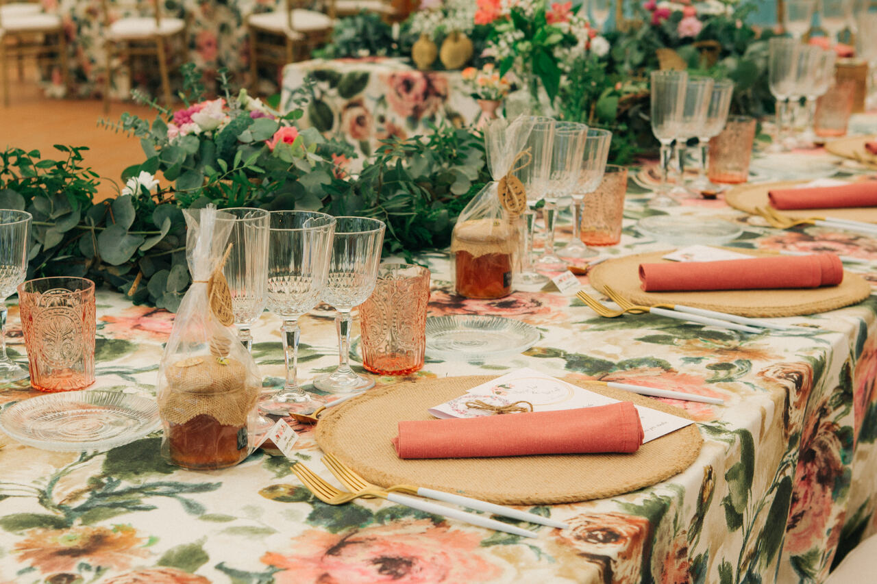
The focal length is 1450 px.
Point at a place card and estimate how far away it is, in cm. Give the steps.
Location: (549, 402)
Opposite edges: (428, 409), (691, 422)
Size in the image = sqrt((691 - 428)^2 + (422 - 409)^2) = 263 px
Actual size ≈ 26.2 cm
Distance = focal length * actual size / size in the image = 1450 * 26.2 / 263 = 144.4 cm
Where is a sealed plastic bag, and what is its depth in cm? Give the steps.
Location: (208, 361)
Opposite edges: (208, 205), (208, 468)
Size in the image = 468 - 205 = 263 px
Actual size ≈ 23.3 cm
Distance = focal length * actual size / size in the image = 1450 * 23.3 / 263 = 128.5 cm
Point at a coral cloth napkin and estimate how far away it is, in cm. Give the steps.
Location: (523, 433)
Opposite edges: (393, 442), (642, 426)
Size in the image = sqrt((642 - 393)^2 + (442 - 426)^2) = 250 px
Actual size ≈ 22.6 cm
Distance = focal length * actual size / size in the image = 1450 * 22.6 / 250 = 131.1 cm
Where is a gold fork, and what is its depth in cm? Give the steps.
Location: (435, 495)
Opposite edges: (323, 461), (569, 526)
Size in the image = sqrt((569 - 323)^2 + (526 - 461)^2) = 254 px
Actual size ≈ 21.9 cm
Distance = focal length * actual size / size in the image = 1450 * 21.9 / 254 = 125.0 cm
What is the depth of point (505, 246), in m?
1.84
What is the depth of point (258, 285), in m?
1.36
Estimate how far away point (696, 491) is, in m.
1.30
